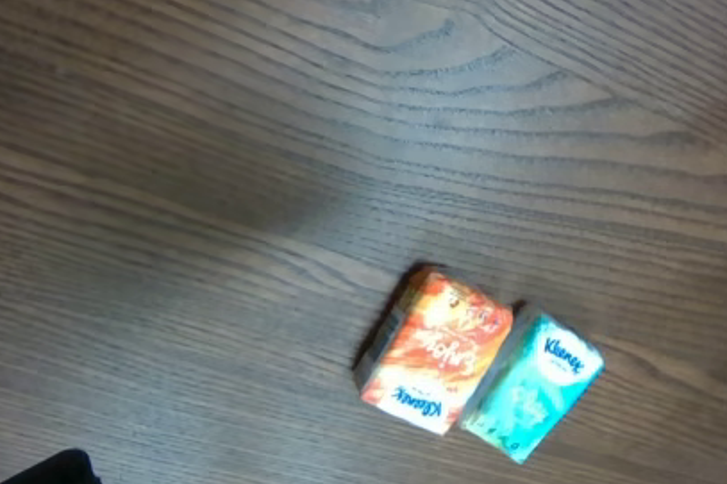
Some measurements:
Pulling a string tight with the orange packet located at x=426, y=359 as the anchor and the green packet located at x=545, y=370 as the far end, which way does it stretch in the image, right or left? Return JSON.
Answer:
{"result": "right"}
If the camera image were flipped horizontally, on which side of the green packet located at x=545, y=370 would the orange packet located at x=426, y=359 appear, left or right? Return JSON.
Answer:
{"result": "right"}
